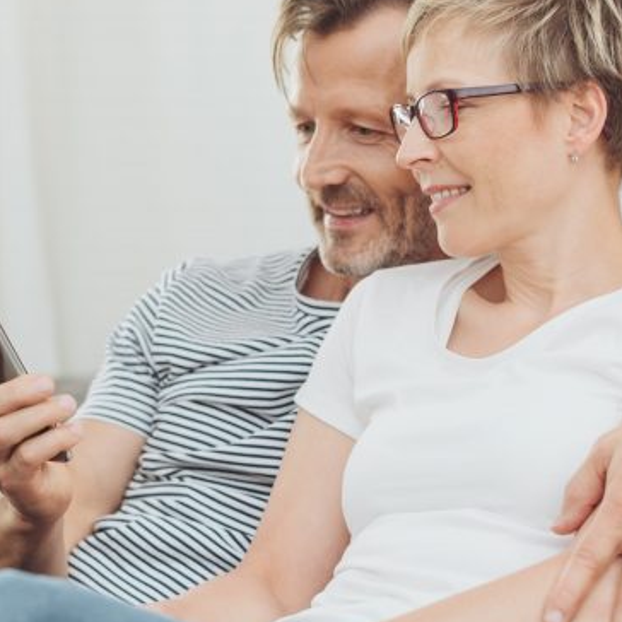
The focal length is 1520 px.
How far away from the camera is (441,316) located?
1.52 m

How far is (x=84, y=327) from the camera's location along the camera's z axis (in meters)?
3.28

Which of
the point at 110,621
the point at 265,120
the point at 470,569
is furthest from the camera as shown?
the point at 265,120

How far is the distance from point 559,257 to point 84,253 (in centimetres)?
193

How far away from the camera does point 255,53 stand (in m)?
2.93

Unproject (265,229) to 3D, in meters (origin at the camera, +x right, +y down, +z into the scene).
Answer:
(-0.09, -0.16, 2.92)

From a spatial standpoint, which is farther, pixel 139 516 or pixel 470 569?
pixel 139 516

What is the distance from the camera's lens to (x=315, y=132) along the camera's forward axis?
187 centimetres

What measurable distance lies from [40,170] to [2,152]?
0.12 metres

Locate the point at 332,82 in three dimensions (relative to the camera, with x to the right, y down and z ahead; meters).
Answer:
(0.03, -0.27, 1.83)

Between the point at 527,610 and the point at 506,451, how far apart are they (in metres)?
0.17

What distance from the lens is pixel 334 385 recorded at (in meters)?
1.56

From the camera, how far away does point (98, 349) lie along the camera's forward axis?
10.8ft

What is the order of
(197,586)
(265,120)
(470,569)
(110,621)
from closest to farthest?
(110,621) < (470,569) < (197,586) < (265,120)

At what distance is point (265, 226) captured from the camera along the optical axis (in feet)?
9.59

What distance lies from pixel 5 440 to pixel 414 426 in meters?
0.39

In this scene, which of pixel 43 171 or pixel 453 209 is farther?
pixel 43 171

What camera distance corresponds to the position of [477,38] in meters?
1.47

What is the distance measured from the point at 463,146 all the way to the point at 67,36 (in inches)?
75.7

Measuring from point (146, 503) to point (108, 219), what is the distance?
4.90 feet

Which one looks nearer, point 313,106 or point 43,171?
point 313,106

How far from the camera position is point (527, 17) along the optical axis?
4.79 ft

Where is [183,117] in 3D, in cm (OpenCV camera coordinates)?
(-26, -39, 306)
